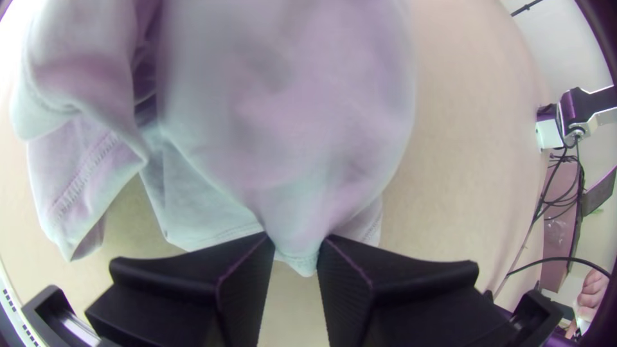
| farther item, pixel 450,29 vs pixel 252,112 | pixel 450,29 |
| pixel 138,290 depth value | 3.7cm |
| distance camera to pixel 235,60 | 12.7cm |
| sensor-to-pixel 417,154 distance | 15.5cm |
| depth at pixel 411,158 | 15.4cm |
